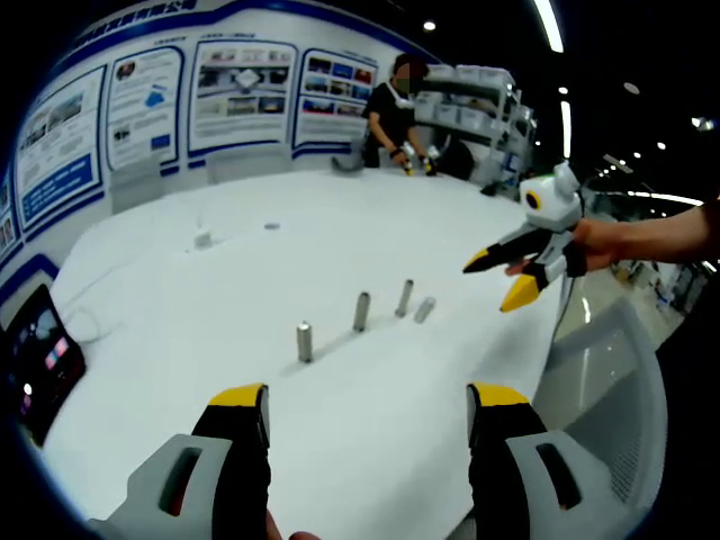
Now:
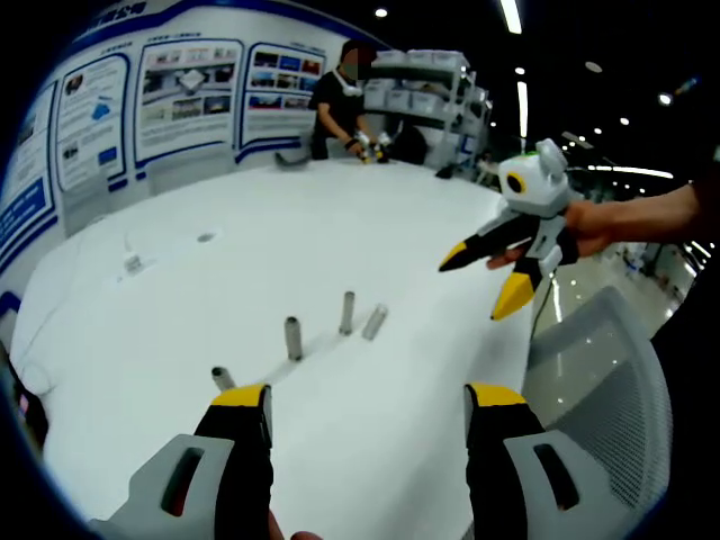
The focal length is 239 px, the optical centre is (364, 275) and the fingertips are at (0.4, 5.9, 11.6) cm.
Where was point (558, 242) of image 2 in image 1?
[564, 252]
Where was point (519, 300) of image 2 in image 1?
[525, 298]
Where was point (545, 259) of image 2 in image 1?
[550, 265]
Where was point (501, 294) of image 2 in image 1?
[509, 291]
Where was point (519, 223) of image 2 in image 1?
[535, 236]
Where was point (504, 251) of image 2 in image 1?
[522, 260]
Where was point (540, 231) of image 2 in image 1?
[550, 243]
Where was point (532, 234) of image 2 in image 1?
[545, 246]
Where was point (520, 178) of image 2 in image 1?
[537, 196]
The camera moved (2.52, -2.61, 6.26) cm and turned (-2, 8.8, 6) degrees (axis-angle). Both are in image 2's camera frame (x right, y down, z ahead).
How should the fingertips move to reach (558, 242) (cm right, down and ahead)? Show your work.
Same point in image 1: (564, 252)
Lens distortion: too large to triangulate
Estimated depth ≈ 16.9 cm
Right of the camera ≈ 18.3 cm
Down from the camera ≈ -3.2 cm
From the fingertips = (right, down, depth) - fingertips = (18.3, -3.2, 16.9) - (0.4, 5.9, 11.6) = (17.9, -9.1, 5.3) cm
Would the fingertips close on that exact spot? no
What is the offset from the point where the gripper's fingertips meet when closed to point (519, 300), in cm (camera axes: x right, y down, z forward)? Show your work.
Same point in image 1: (525, 298)
Lens distortion: too large to triangulate
Estimated depth ≈ 17.5 cm
Right of the camera ≈ 13.4 cm
Down from the camera ≈ 2.2 cm
From the fingertips = (right, down, depth) - fingertips = (13.4, 2.2, 17.5) - (0.4, 5.9, 11.6) = (13.0, -3.7, 5.9) cm
Would the fingertips close on that exact spot? no
